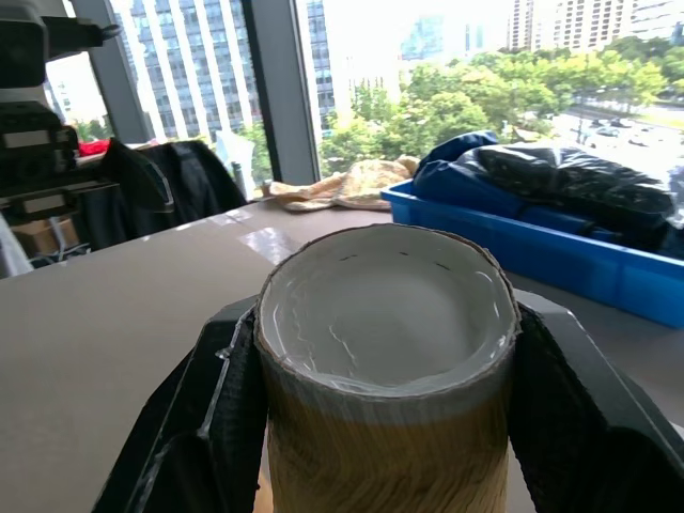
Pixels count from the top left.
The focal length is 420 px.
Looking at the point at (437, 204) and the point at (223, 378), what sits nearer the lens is the point at (223, 378).
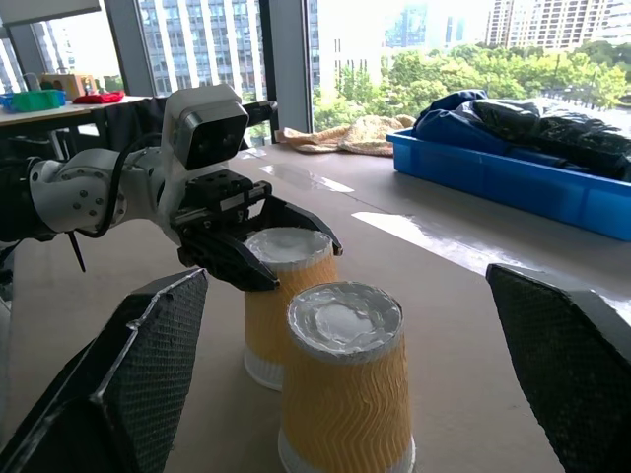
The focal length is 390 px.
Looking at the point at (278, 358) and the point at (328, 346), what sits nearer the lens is the point at (328, 346).
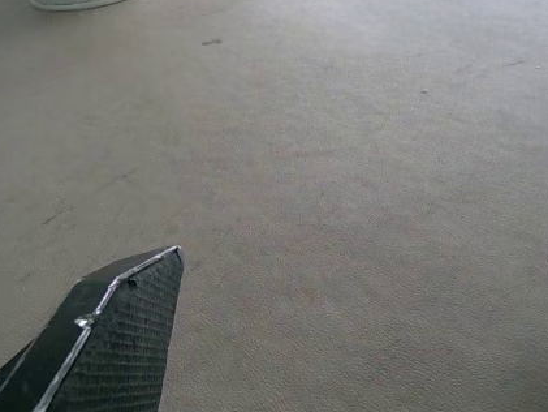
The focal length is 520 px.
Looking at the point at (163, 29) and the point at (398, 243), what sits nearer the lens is the point at (398, 243).
